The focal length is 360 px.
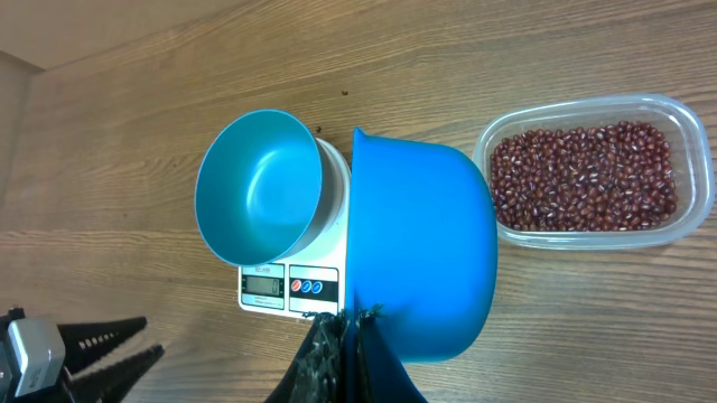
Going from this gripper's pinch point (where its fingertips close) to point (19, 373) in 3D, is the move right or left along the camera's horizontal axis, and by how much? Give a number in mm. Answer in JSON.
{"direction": "left", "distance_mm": 237}

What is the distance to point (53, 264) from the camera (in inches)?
26.81

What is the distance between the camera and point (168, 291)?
541mm

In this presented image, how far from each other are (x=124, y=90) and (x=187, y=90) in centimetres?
17.9

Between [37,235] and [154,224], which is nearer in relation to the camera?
[154,224]

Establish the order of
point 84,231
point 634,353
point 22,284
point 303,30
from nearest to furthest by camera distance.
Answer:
point 634,353 → point 303,30 → point 84,231 → point 22,284

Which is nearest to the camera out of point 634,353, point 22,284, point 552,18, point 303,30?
point 634,353

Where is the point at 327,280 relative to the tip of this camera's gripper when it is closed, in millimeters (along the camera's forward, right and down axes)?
(318, -32, 57)

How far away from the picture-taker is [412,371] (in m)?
0.376

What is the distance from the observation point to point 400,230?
0.099 metres

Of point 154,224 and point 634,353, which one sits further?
point 154,224

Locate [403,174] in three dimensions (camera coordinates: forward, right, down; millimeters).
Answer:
(107, 14, -8)

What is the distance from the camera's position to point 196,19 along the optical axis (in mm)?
633

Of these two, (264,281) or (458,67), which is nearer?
(458,67)

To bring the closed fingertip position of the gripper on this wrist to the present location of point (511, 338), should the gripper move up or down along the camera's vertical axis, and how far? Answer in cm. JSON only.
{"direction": "down", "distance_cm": 9.7}

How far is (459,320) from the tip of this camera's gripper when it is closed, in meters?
0.029

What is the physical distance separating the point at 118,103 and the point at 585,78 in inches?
29.92

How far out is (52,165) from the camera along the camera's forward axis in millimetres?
747

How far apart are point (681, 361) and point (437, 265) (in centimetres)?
32.7

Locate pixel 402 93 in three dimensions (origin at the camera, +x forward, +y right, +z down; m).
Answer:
(0.438, 0.057, -0.128)

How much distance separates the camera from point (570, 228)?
0.964 ft

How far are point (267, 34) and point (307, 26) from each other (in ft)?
0.240

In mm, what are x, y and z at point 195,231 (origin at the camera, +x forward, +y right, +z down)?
(540, -239, 47)

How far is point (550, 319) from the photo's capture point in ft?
1.093

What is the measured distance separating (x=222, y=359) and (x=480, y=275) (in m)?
0.473

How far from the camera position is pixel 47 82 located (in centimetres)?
82.4

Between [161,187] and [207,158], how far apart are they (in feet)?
0.759
